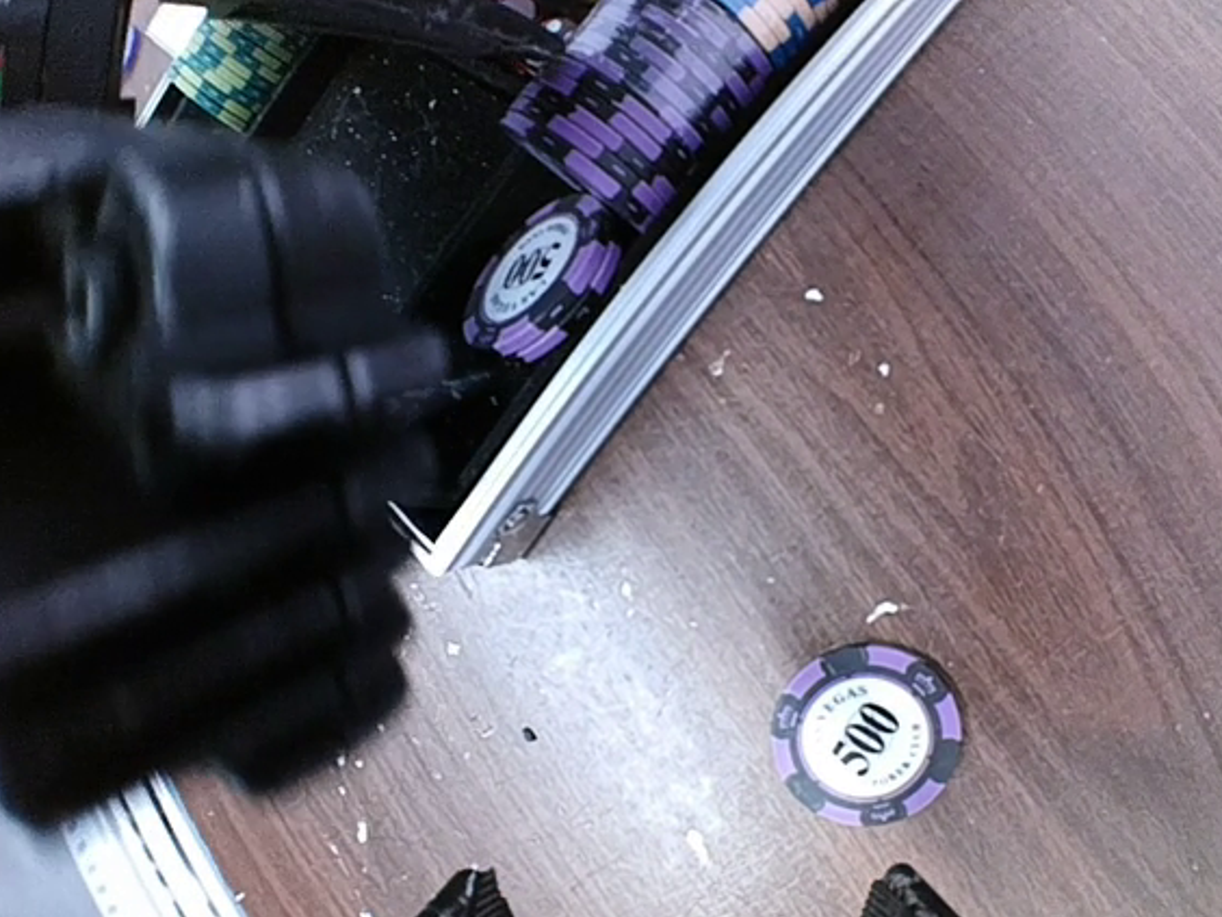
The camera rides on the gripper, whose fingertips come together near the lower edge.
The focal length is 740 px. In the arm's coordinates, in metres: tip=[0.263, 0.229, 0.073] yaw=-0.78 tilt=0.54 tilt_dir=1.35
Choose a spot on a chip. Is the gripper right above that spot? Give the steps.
Chip: pixel (865, 725)
Where the gripper would land: (769, 774)
Offset right in the picture ≈ 0.021 m
Offset up in the picture ≈ 0.013 m
Picture right, in the arm's axes = (cos(yaw), sin(yaw)) = (cos(-0.78), sin(-0.78)) = (0.711, -0.703)
Picture up, in the arm's axes = (-sin(yaw), cos(yaw)) = (0.703, 0.711)
Move = offset right × picture right + offset up × picture up = 0.021 × (0.711, -0.703) + 0.013 × (0.703, 0.711) = (0.024, -0.006) m
Target = tip + move = (0.263, 0.229) + (0.024, -0.006) = (0.287, 0.223) m
Distance to move = √(0.024² + (-0.006)²) = 0.025 m
Lined up (within 0.02 m)? 0.025 ≥ 0.02, so no
